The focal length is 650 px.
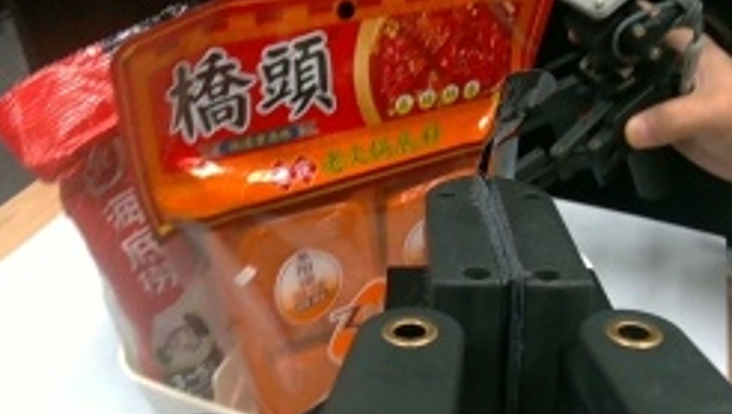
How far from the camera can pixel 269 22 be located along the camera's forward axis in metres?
0.249

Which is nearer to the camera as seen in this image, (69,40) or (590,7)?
(590,7)

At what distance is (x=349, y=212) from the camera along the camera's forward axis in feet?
0.972

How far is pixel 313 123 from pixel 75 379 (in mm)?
245

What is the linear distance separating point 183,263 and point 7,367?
17.0 centimetres

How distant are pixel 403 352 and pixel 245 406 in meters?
0.275

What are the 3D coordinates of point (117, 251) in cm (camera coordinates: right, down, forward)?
(-11.1, 2.1, 30.7)

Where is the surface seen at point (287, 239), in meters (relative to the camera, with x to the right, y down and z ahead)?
(-0.033, 0.015, 0.287)

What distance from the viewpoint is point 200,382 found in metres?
0.363

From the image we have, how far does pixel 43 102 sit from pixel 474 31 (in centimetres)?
17.5

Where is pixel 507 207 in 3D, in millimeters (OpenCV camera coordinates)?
(25, 0, 113)

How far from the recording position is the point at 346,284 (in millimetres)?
309

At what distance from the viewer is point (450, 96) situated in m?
0.297

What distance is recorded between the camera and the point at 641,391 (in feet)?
0.208

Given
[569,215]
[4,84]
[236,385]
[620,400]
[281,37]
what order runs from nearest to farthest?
[620,400]
[281,37]
[236,385]
[569,215]
[4,84]

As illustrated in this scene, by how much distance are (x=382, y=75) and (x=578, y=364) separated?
21.8cm

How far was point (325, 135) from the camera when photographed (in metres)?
0.282

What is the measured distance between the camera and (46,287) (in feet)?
1.556

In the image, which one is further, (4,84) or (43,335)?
(4,84)

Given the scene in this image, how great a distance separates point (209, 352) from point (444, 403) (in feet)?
1.037

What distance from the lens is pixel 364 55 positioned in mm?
272

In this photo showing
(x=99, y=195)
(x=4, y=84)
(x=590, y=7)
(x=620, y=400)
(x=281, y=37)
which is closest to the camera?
(x=620, y=400)

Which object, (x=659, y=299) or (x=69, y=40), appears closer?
(x=659, y=299)
